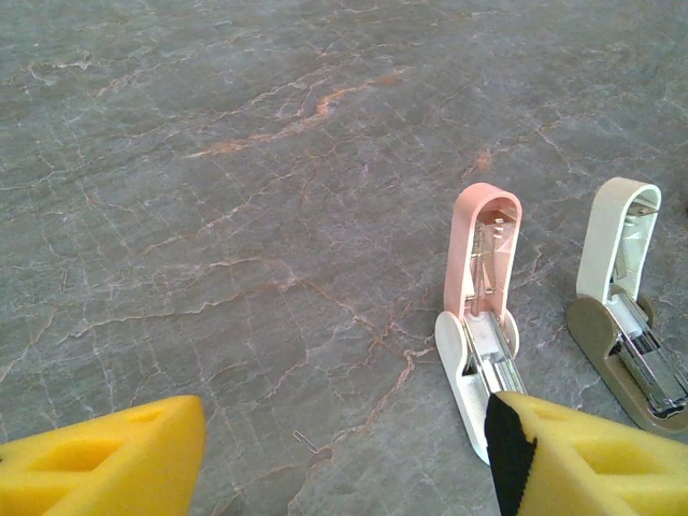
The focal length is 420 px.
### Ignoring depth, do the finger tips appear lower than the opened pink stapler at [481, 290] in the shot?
Yes.

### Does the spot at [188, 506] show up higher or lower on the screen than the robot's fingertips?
The spot at [188, 506] is lower in the 2D image.

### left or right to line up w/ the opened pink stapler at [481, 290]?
In this image, the opened pink stapler at [481, 290] sits on the gripper's right.

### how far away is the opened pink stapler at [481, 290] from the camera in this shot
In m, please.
The z-distance from the camera to the opened pink stapler at [481, 290] is 0.177m.

